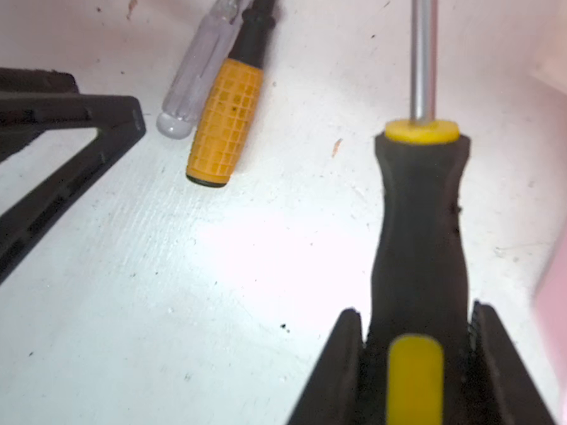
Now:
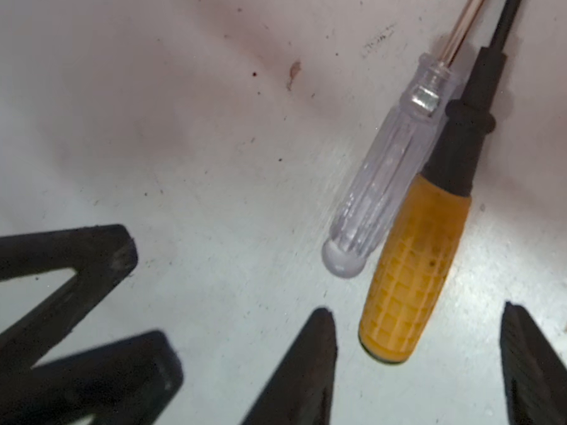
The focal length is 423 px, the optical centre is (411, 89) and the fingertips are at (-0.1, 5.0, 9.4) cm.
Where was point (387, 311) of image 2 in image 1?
[204, 145]
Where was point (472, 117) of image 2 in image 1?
[261, 15]
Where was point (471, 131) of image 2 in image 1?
[261, 24]
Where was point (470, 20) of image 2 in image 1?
out of view
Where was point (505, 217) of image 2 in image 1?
[288, 88]
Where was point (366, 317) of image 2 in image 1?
[191, 155]
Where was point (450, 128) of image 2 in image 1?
[246, 25]
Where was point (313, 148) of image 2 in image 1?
[148, 60]
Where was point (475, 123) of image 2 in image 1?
[263, 19]
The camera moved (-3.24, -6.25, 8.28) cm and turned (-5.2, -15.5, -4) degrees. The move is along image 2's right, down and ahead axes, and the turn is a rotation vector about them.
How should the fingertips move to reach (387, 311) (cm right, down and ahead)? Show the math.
In image 1: (204, 145)
Lens distortion: small
With the camera's turn undone = (204, 145) rotated by (5.2, 15.5, 4) degrees = (331, 94)
Disparity in y = 94 - 311 = -217 px
Pixels from centre = 94 - 89 = 5 px
Depth = (focal length * move down - pixels from centre * move ahead) / disparity = (423 * (-6.25) - 5 * 8.28) / (-217) = (-2643.75 - 41.4) / (-217) = -2685.15 / (-217) = 12.4 cm
Right of the camera ~ -0.7 cm
Down from the camera ~ 6.1 cm
From the fingertips = (right, down, depth) - fingertips = (-0.7, 6.1, 12.4) - (-0.1, 5.0, 9.4) = (-0.6, 1.1, 3.0) cm
Between the fingers? no
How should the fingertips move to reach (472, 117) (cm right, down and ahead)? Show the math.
In image 1: (261, 15)
Lens distortion: small
With the camera's turn undone = (261, 15) rotated by (5.2, 15.5, 4) degrees = (386, -26)
Disparity in y = -26 - 117 = -143 px
Pixels from centre = -26 - 89 = -115 px
Depth = (focal length * move down - pixels from centre * move ahead) / disparity = (423 * (-6.25) - (-115) * 8.28) / (-143) = (-2643.75 - (-952.2)) / (-143) = -1691.55 / (-143) = 11.8 cm
Right of the camera = (x - centre x) * depth / focal length = (472 - 411) * 11.8 / 423 = 1.7 cm
Down from the camera = (y - centre y) * depth / focal length = (117 - 89) * 11.8 / 423 = 0.8 cm
From the fingertips = (right, down, depth) - fingertips = (1.7, 0.8, 11.8) - (-0.1, 5.0, 9.4) = (1.8, -4.2, 2.4) cm
Between the fingers? no
